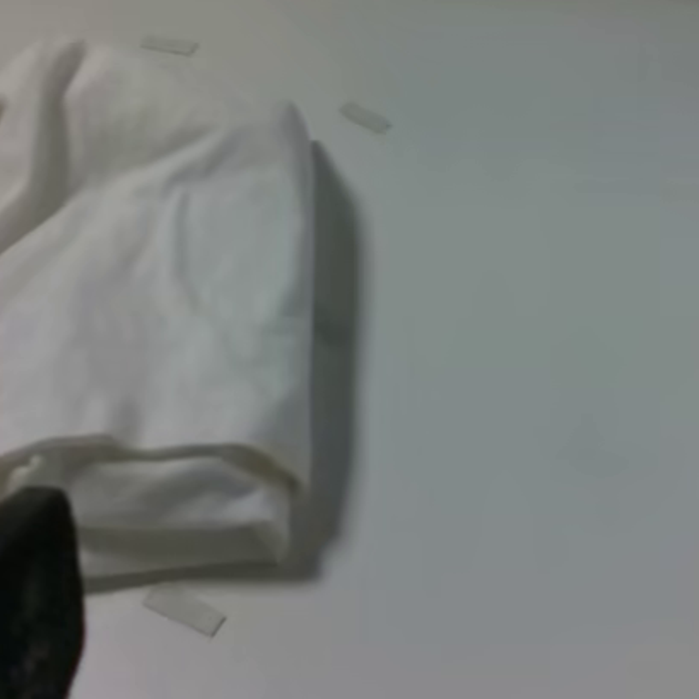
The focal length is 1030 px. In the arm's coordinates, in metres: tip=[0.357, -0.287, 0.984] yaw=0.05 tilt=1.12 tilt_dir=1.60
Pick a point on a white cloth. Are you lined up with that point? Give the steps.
White cloth: pixel (105, 224)
Where the gripper would land if it went straight down: below the image
Gap right in the image ~ -0.128 m
Gap up in the image ~ 0.234 m
Image right, in the arm's axes = (cos(yaw), sin(yaw)) = (cos(0.05), sin(0.05)) = (0.999, 0.050)
Image up, in the arm's axes = (-sin(yaw), cos(yaw)) = (-0.050, 0.999)
Move = gap right * image right + gap up * image up = -0.128 * (0.999, 0.050) + 0.234 * (-0.050, 0.999) = (-0.140, 0.227) m
Goal = tip + move = (0.357, -0.287) + (-0.140, 0.227) = (0.217, -0.060) m
Length of the move = sqrt((-0.140)**2 + 0.227**2) = 0.267 m
Lined up (within 0.02 m)? 0.267 >= 0.02, so no
